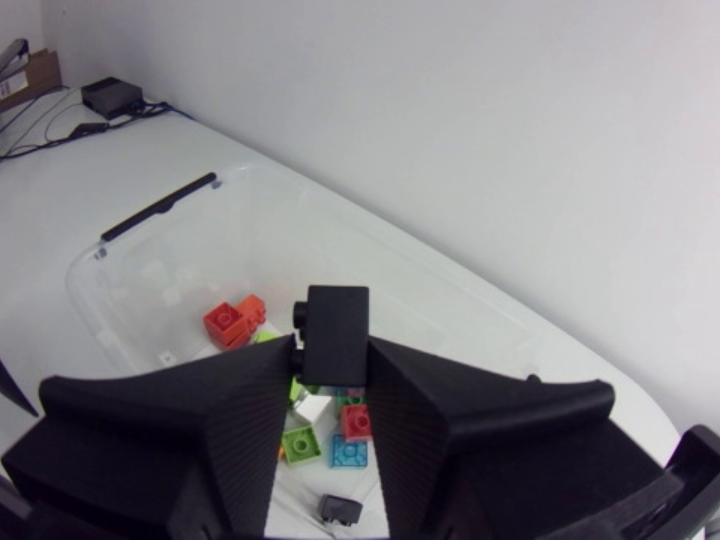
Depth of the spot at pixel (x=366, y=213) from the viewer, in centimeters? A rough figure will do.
approximately 55 centimeters
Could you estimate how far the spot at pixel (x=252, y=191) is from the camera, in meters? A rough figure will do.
approximately 0.28 meters
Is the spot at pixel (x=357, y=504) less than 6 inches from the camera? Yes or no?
no
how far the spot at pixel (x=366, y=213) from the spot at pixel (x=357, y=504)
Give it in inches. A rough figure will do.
approximately 17 inches
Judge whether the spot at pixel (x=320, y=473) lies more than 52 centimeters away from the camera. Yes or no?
no
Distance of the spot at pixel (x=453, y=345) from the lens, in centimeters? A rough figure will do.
approximately 25 centimeters
